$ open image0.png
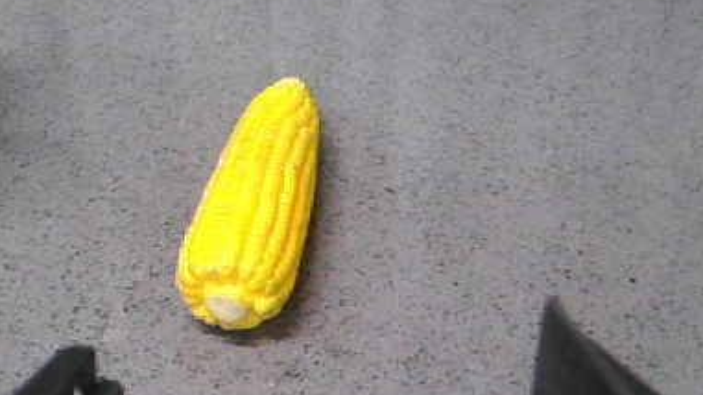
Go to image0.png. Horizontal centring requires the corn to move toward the right.
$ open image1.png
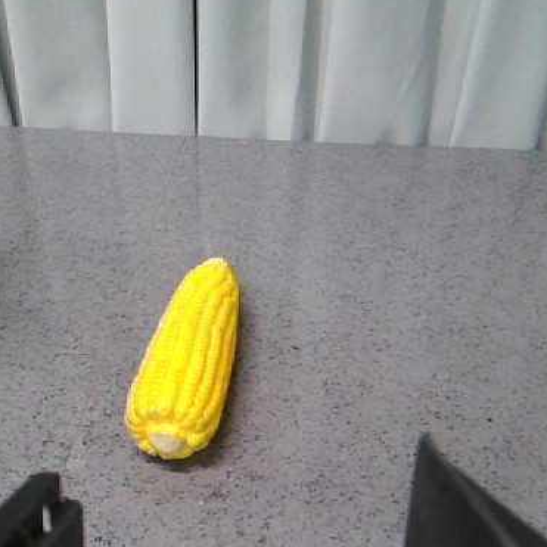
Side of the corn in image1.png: left.
